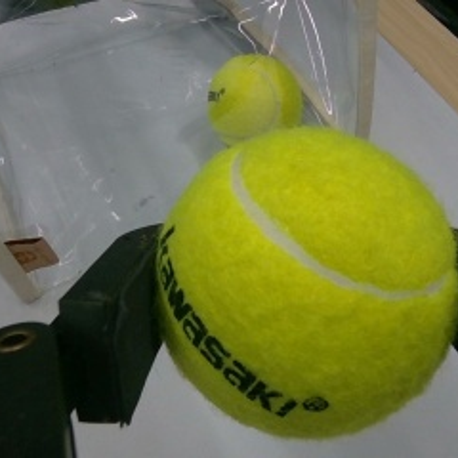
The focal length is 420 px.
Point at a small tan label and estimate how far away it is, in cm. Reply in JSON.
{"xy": [37, 256], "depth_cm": 21.9}
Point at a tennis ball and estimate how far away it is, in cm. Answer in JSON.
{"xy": [308, 281], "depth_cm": 6.8}
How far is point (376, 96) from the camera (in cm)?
35.3
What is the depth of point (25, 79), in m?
0.336
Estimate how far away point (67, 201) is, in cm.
28.3
